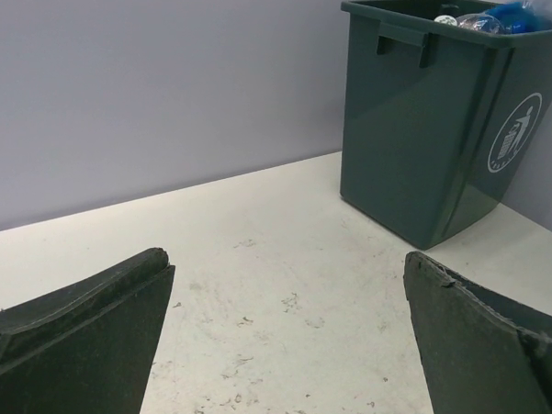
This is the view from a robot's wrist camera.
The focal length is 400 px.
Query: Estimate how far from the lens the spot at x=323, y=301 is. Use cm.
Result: 55.1
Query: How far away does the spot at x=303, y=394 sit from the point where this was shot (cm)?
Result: 43.6
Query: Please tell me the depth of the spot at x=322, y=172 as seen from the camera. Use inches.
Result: 33.7
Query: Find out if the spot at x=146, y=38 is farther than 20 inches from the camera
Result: Yes.
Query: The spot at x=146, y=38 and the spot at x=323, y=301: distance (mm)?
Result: 477
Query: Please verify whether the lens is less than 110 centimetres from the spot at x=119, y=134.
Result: Yes.
